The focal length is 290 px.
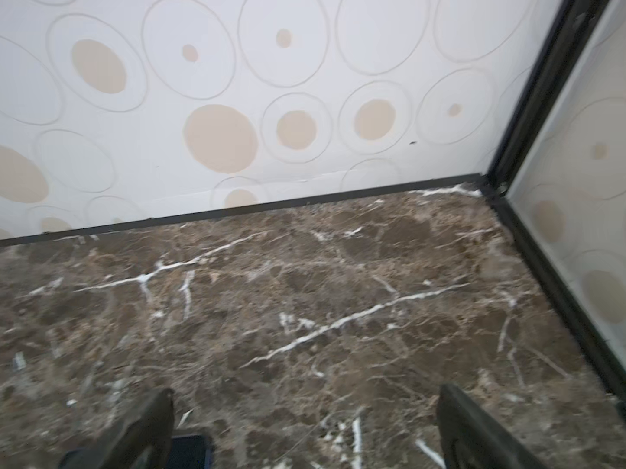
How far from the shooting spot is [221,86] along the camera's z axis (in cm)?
36.8

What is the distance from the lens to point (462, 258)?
37.3 centimetres

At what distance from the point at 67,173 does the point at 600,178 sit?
711mm

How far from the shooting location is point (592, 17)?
31.4cm

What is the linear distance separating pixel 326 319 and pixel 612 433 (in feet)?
0.865

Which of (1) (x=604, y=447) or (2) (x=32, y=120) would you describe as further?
(2) (x=32, y=120)

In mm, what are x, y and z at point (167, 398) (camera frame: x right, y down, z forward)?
(-48, 50, 94)

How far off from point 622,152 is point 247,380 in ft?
1.484

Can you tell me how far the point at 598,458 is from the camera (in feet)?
0.804

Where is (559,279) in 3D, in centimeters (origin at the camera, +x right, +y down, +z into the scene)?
(31.2, 5.3, 37.6)

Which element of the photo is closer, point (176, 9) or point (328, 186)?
point (176, 9)

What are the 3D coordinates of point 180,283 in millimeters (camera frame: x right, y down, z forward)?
(-181, 63, 392)

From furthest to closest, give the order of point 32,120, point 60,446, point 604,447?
point 32,120, point 60,446, point 604,447

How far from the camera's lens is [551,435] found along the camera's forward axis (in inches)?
10.12

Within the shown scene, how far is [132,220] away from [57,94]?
8.32 inches

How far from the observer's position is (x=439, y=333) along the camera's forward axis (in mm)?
319

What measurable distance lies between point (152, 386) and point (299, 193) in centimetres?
32.5

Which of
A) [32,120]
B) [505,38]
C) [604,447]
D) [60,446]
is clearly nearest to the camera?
[604,447]

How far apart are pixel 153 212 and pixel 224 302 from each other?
24.6cm

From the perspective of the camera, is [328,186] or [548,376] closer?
[548,376]

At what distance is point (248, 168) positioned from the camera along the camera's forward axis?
0.457 metres

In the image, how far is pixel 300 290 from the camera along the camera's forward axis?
0.368 meters

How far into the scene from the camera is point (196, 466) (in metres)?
0.259
